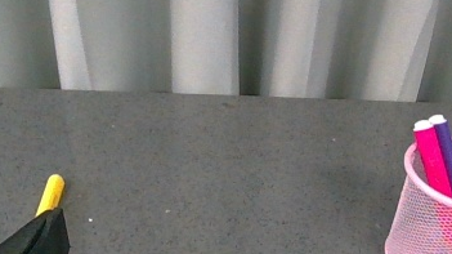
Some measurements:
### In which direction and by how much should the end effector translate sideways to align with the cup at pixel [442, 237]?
6.0 in right

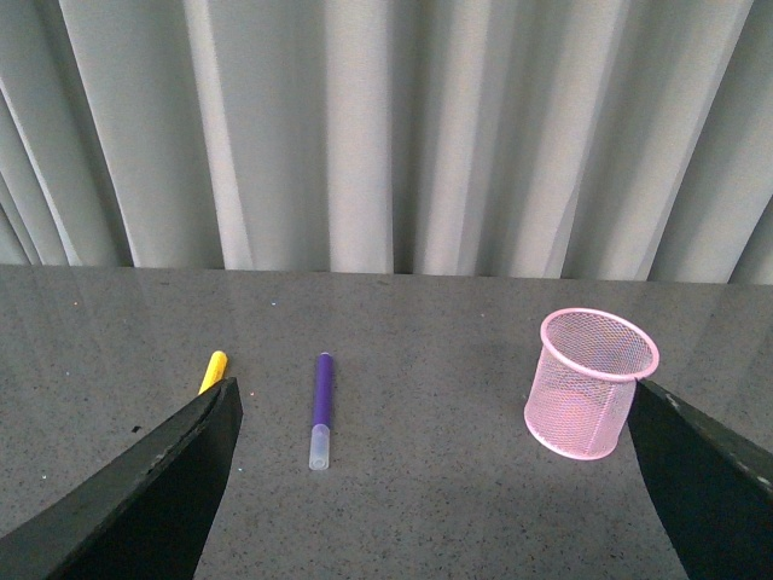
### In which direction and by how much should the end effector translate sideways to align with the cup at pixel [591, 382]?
5.6 in right

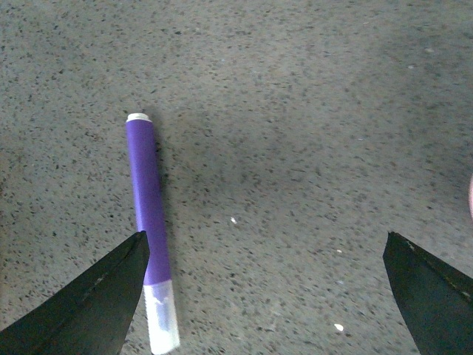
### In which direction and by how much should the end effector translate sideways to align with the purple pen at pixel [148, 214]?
2.3 in left

